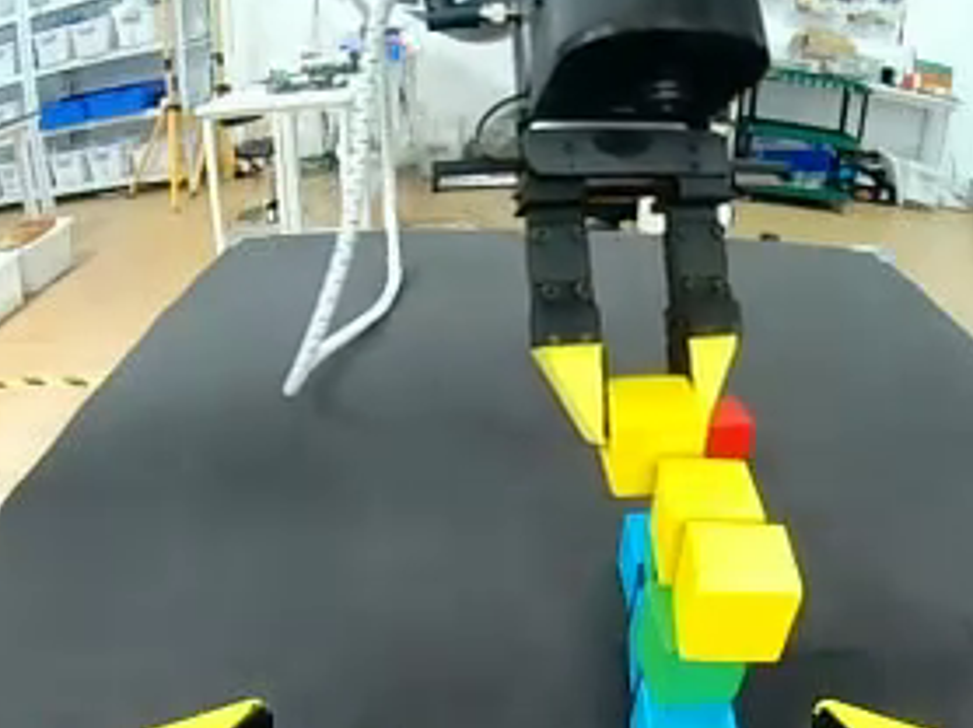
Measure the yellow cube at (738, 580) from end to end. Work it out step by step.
True size ≈ 3.9 cm
Opposite edges: (738, 523), (738, 659)
Size in pixels = 659 − 523 = 136 px
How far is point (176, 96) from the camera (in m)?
3.48
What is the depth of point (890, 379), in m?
0.49
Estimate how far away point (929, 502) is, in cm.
37.5
